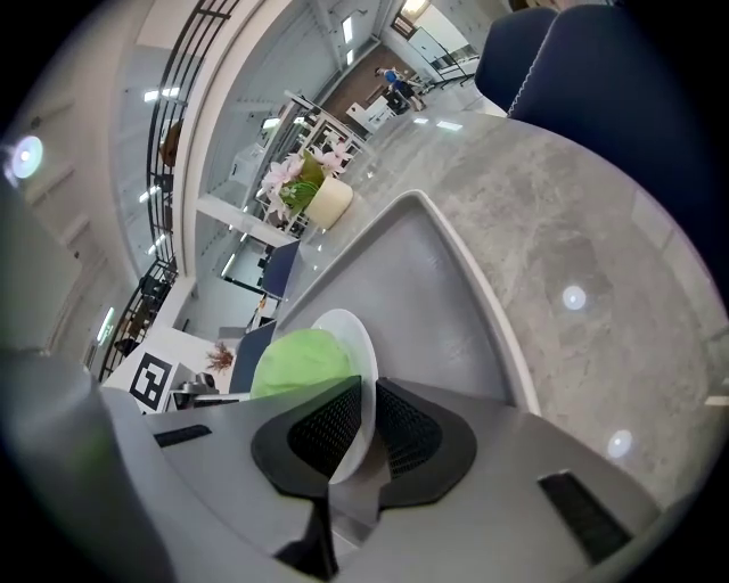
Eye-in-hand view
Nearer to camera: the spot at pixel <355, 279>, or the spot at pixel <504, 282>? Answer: the spot at pixel <504, 282>
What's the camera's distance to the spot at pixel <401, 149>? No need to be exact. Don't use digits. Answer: twenty-eight centimetres
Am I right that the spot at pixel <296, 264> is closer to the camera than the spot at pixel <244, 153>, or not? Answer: yes
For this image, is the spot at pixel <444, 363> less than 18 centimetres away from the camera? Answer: yes
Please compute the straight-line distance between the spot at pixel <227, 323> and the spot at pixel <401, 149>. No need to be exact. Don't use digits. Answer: five hundred seventy-seven centimetres
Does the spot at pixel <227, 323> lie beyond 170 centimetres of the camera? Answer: yes
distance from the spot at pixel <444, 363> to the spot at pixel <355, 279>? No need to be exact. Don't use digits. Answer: thirteen centimetres
